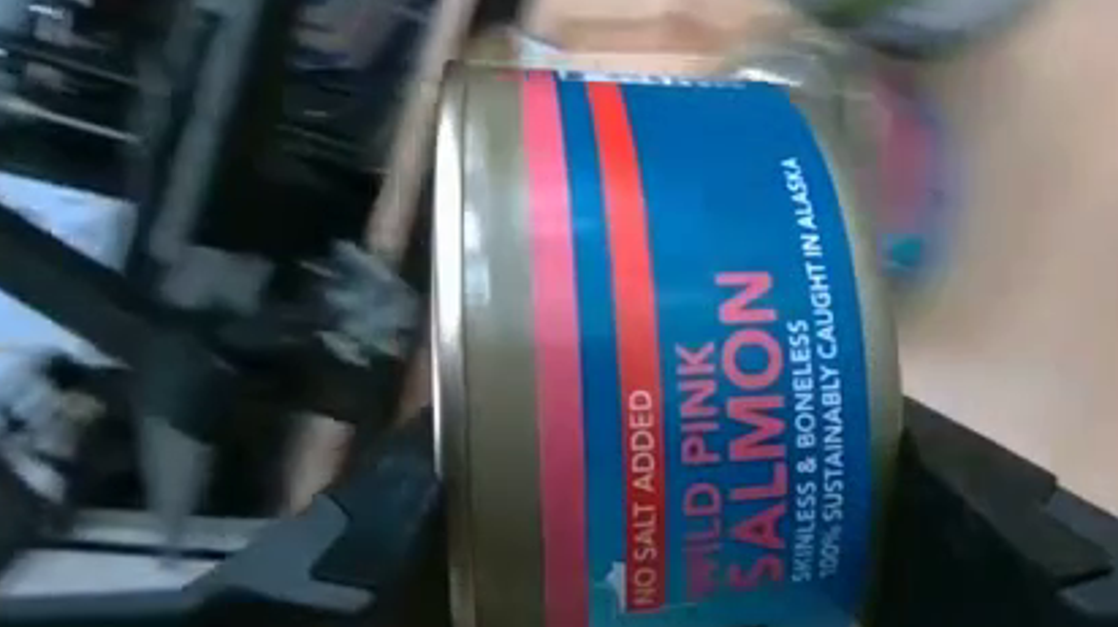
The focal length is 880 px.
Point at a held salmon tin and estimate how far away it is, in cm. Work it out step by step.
Position in the image: (668, 389)
Edges: (436, 385), (893, 350)
Size in the image = √((893 − 436)² + (385 − 350)²) = 458 px
True size ≈ 4.4 cm
Depth = focal length × true size / size in the image = 880 × 4.4 / 458 = 8.5 cm
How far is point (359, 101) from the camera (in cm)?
345.1
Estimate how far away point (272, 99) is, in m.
0.870
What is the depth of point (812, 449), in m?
0.082
